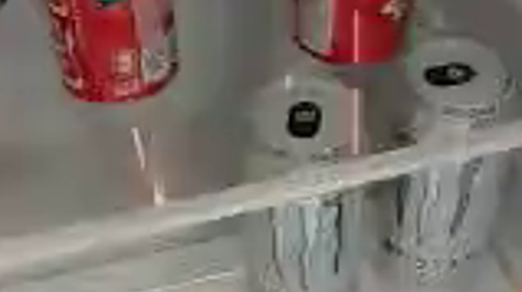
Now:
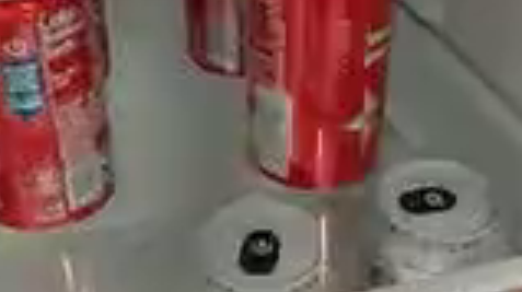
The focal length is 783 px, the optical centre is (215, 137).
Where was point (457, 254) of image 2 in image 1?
[475, 119]
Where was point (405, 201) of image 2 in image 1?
[430, 75]
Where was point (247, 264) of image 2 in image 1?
[293, 129]
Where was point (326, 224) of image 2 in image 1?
[359, 94]
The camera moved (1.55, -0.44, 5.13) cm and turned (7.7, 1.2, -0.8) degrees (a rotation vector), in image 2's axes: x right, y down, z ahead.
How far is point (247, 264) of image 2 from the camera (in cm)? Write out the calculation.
In image 1: (293, 129)
Lens distortion: small
With the camera's turn undone = (293, 129) rotated by (-7.7, -1.2, 0.8) degrees = (276, 236)
Parallax in x = 276 - 247 = 29 px
Pixels from centre = 276 - 215 = 61 px
Depth = (focal length * move right - pixels from centre * move ahead) / parallax = (783 * 1.55 - 61 * 5.13) / 29 = (1213.65 - 312.93) / 29 = 900.72 / 29 = 31.1 cm
